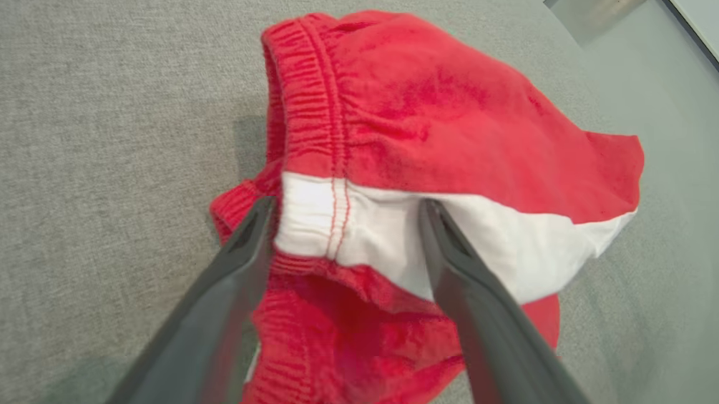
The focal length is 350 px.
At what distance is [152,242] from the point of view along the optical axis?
12.4 centimetres

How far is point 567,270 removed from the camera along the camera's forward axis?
152 millimetres

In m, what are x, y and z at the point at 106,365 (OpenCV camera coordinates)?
(-0.080, 0.052, 0.105)

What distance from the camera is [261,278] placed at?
3.36 inches

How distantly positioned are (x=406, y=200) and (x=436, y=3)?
28.5 cm

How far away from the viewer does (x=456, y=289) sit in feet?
0.266

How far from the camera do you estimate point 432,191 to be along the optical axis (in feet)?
0.336

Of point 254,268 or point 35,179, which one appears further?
point 35,179

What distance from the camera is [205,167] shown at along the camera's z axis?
0.473ft

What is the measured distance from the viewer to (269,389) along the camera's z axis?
0.104 metres

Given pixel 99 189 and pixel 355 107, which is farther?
pixel 99 189

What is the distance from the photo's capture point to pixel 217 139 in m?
0.152

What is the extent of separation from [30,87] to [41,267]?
0.073 meters

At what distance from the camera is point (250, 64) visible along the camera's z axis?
0.178 meters

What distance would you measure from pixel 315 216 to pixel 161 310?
0.071 m

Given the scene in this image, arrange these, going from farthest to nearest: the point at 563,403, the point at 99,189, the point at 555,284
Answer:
the point at 555,284 > the point at 99,189 > the point at 563,403

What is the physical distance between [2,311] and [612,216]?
277 millimetres

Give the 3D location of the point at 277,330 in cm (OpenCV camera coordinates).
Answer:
(-2.5, 4.0, 10.7)

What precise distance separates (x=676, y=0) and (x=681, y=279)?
382.7cm

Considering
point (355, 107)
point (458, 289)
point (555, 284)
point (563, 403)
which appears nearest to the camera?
point (563, 403)

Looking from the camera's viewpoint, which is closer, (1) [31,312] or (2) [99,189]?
(1) [31,312]

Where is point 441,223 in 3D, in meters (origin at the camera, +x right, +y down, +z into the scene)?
(0.022, 0.005, 0.094)

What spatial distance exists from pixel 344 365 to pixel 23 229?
0.115 meters
